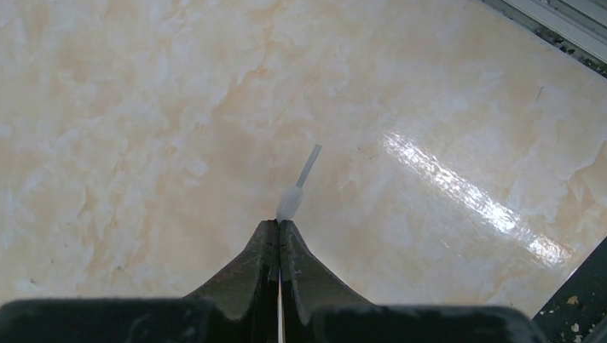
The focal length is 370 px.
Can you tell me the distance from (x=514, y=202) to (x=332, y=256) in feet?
0.410

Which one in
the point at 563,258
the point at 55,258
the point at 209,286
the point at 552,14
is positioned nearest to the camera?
the point at 209,286

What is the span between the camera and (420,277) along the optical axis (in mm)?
252

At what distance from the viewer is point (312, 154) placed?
26.4 centimetres

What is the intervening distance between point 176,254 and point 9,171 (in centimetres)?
17.0

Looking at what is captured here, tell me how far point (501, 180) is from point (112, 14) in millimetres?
320

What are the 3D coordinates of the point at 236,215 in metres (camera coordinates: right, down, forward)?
(-0.050, 0.033, 0.273)

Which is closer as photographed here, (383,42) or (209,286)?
(209,286)

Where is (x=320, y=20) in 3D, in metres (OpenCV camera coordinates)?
(0.012, -0.110, 0.268)

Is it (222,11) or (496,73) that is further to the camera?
(222,11)

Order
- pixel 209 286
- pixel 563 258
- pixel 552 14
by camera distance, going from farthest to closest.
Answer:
pixel 552 14
pixel 563 258
pixel 209 286

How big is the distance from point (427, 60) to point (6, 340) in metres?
0.267

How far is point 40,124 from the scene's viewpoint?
0.990ft

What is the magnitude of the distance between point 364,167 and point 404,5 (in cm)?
11.6

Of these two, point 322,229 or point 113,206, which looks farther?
point 113,206

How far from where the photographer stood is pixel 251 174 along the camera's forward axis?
27.2 centimetres

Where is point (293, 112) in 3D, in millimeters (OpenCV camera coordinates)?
(-7, -43, 269)

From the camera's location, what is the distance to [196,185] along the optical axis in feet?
0.915

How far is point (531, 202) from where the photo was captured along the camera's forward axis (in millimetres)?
243

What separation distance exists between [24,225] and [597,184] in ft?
1.412

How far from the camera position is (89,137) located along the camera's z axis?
294 millimetres

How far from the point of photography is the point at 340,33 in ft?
0.872

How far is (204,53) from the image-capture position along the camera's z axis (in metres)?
0.281
